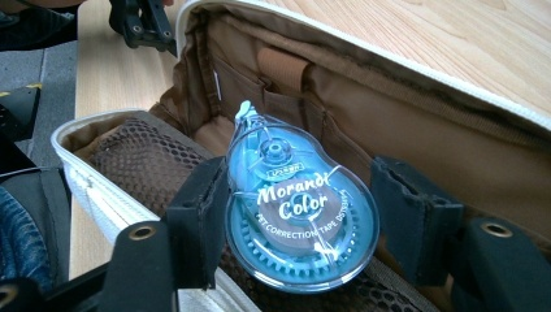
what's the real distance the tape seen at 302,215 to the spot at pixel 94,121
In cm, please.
13.6 cm

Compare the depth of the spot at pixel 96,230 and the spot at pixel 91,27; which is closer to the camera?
the spot at pixel 96,230

